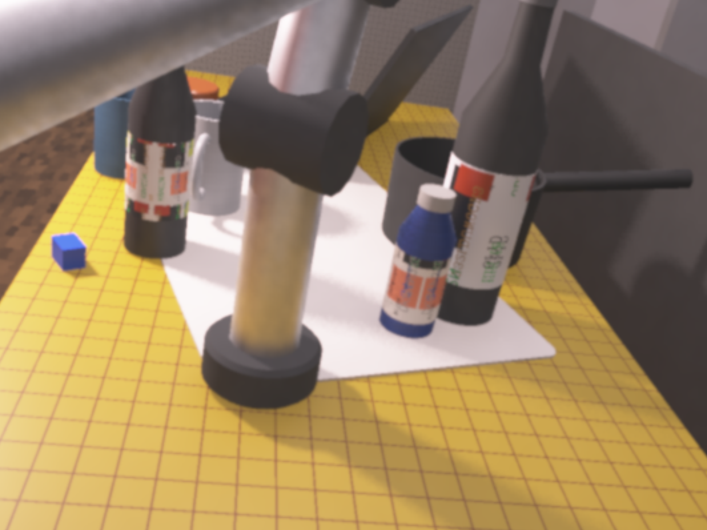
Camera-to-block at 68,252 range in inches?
around 26.4 inches

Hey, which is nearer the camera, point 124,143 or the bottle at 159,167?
the bottle at 159,167

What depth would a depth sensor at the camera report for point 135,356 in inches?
around 22.9 inches

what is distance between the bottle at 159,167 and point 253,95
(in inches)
around 9.3 inches

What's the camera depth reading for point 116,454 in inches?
around 19.1 inches

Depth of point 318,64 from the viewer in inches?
around 18.3 inches

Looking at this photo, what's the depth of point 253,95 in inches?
around 18.6 inches

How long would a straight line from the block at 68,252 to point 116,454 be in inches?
around 9.9 inches

